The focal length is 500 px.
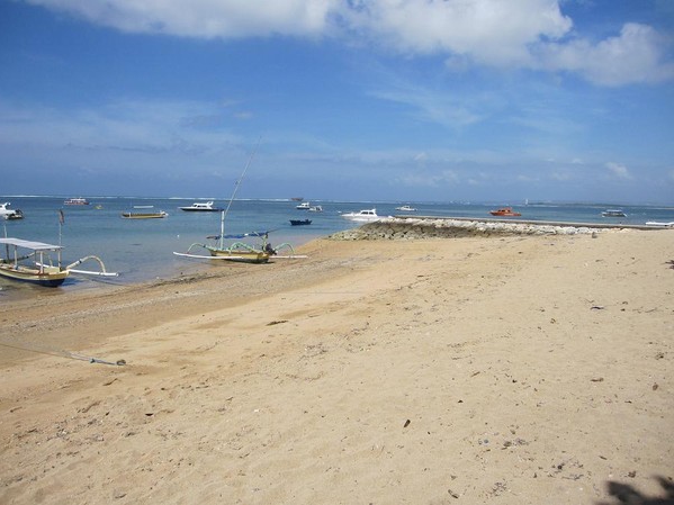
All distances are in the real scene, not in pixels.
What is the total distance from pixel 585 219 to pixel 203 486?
245 ft

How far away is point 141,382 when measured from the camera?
6755 millimetres

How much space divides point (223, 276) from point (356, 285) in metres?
7.38

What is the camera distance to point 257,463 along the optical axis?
14.1ft

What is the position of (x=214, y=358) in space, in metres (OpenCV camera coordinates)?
(-1.88, 1.62, 7.72)

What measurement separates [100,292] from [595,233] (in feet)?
71.7

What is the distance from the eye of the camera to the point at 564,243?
19119mm

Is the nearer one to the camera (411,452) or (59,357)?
(411,452)

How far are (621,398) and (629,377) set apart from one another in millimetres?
611

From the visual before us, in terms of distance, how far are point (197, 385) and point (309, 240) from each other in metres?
35.3

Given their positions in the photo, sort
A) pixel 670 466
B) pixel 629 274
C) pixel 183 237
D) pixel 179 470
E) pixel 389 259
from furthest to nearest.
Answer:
pixel 183 237 > pixel 389 259 > pixel 629 274 > pixel 179 470 > pixel 670 466

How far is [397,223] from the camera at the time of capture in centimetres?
4222

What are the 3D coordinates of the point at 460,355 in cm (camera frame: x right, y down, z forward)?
(156, 131, 635)

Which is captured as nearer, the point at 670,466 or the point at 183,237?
the point at 670,466

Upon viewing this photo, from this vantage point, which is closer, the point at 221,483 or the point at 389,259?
the point at 221,483

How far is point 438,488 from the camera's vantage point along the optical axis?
365 centimetres

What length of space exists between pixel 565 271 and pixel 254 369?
8.79 m

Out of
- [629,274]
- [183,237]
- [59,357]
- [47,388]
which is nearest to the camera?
[47,388]

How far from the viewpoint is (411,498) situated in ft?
11.8

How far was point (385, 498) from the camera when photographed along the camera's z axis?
3.63 meters

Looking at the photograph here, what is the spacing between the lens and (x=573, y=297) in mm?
9356

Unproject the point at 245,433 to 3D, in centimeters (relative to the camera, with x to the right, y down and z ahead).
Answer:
(-88, 175, 486)

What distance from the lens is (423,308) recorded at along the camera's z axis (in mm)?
9517
